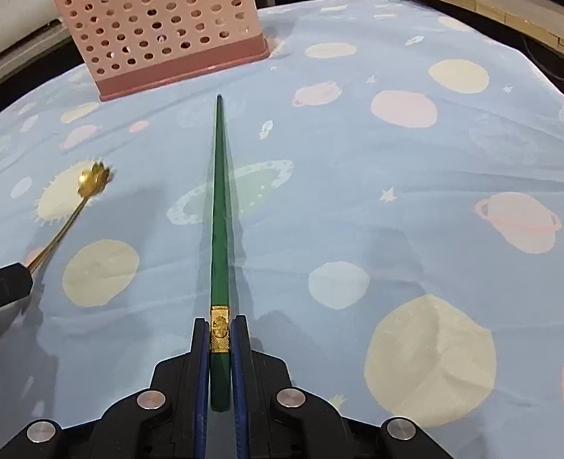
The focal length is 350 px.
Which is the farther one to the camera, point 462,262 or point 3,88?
point 3,88

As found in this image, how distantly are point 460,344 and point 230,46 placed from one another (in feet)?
1.012

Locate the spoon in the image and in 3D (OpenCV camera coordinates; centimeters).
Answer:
[86, 192], at (-13.3, -2.7, 21.8)

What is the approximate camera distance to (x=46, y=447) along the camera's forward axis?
48 mm

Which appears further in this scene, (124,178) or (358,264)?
(124,178)

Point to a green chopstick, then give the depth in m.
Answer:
[220,224], 0.164 m

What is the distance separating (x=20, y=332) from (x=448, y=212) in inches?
9.20

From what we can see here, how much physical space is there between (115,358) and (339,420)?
4.36 inches

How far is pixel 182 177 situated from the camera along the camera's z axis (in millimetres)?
212

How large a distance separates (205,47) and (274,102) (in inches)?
4.46

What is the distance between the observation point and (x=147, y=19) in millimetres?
271

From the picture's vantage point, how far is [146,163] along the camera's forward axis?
23.0 centimetres

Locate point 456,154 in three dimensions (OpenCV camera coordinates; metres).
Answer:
(0.105, -0.044, 0.190)

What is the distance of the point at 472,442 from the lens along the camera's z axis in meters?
0.096

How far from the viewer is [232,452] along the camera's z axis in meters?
0.107

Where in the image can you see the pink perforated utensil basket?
(156, 23)

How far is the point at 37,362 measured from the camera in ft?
0.450

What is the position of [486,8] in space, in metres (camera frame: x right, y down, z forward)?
(0.258, -0.260, 0.314)

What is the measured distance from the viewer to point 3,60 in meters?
0.490

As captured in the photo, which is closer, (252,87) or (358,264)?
(358,264)
